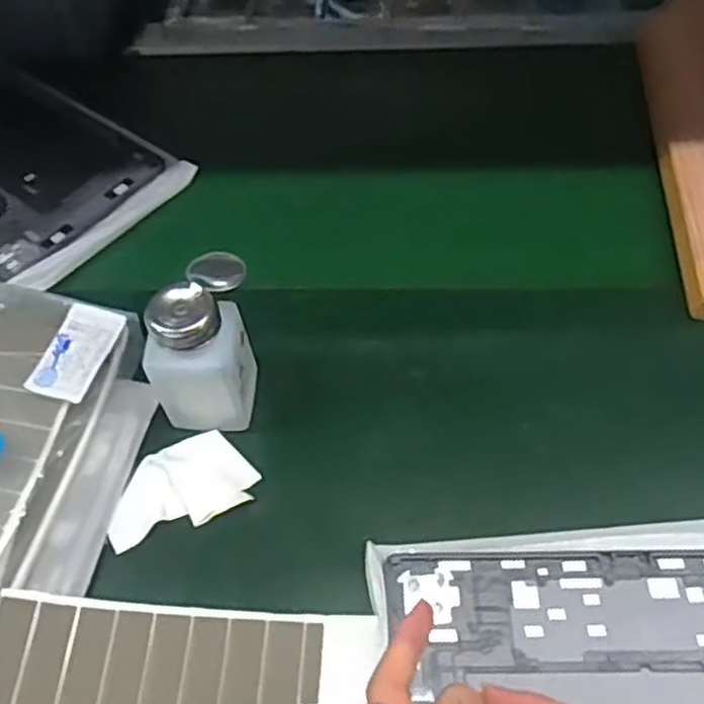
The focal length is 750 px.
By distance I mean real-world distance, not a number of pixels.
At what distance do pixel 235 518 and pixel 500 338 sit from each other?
0.208m

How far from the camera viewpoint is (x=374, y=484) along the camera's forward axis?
476 mm

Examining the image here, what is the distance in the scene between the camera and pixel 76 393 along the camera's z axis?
1.552 ft

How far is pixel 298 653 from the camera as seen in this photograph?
0.419 metres

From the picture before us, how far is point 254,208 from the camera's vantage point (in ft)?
2.124

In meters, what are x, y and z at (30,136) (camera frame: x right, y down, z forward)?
(-0.287, -0.193, 0.667)

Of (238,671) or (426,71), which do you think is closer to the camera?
(238,671)

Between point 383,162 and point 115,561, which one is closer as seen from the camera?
point 115,561

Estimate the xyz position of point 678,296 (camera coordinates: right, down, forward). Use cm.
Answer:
(23.3, -3.9, 53.3)

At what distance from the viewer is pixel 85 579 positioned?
443 mm

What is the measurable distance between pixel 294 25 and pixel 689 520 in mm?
564

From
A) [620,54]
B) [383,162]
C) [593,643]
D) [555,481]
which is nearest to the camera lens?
[593,643]

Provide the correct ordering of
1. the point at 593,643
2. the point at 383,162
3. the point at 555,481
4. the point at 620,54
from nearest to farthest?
the point at 593,643 < the point at 555,481 < the point at 620,54 < the point at 383,162

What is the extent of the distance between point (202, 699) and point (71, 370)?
21.7 cm

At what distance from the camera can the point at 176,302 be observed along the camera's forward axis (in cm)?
42.1

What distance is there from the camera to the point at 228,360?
0.442 meters

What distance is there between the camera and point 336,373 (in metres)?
0.512

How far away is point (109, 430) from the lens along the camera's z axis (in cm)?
48.3

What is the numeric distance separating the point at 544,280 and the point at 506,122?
0.221 m

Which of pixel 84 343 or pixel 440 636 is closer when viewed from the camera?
pixel 440 636

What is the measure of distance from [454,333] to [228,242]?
0.758 feet

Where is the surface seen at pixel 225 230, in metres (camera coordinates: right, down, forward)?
(-0.108, -0.104, 0.635)

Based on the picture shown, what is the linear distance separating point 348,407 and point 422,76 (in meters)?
0.391
